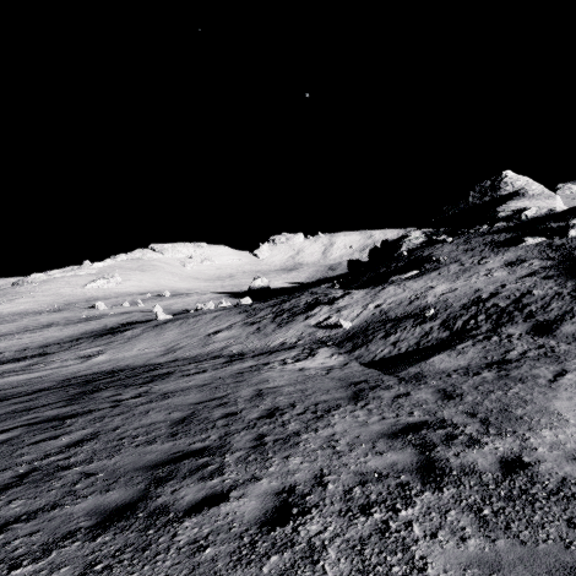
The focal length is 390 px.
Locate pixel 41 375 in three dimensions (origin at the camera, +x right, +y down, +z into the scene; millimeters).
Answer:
(-13265, 4816, 20913)

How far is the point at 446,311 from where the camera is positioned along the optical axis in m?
20.1

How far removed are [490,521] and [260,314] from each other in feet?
86.5

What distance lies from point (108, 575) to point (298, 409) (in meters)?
5.50

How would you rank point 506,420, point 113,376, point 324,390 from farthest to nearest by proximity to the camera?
point 113,376
point 324,390
point 506,420

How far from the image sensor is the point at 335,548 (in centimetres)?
365

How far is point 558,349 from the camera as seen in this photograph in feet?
39.9

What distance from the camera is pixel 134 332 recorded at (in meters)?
33.0

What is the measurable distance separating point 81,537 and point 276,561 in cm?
245

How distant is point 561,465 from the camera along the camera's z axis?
503 centimetres

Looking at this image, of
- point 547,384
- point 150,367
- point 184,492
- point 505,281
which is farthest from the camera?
point 505,281

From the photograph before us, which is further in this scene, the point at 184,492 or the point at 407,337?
the point at 407,337

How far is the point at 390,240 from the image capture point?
6782 centimetres

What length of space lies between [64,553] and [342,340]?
17.3 metres

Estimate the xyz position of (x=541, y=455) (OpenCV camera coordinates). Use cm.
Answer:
(365, 243, 541)

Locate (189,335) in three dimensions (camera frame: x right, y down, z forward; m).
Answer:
(-6.95, 3.47, 27.57)

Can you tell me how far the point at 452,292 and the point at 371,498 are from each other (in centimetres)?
2192

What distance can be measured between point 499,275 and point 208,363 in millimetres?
20692

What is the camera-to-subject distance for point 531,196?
5338 centimetres

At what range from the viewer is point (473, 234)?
158 ft

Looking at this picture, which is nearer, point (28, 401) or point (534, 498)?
point (534, 498)

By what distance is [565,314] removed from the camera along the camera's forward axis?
15.3 m

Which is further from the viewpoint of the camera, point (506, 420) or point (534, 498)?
point (506, 420)
